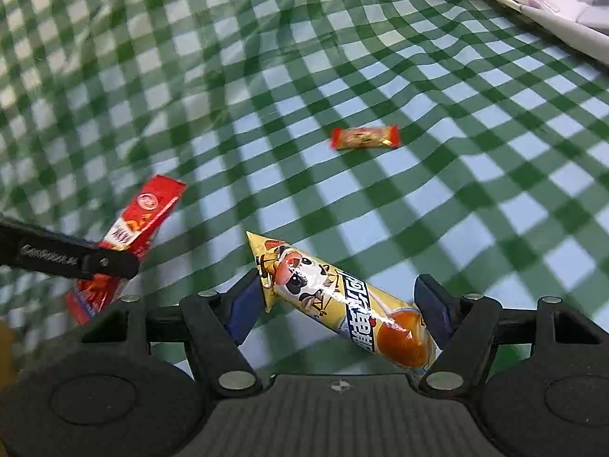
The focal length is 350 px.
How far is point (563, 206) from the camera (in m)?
0.233
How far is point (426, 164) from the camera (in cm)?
30.3
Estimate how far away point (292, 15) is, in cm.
45.2
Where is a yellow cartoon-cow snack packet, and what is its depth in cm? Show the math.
Pixel: (345, 304)
Edges: (326, 328), (350, 274)
Span in pixels = √((350 - 326)² + (328 - 274)²) = 59 px
True span ≈ 2.3 cm
Depth = focal length × true span / span in pixels = 350 × 2.3 / 59 = 13.6 cm
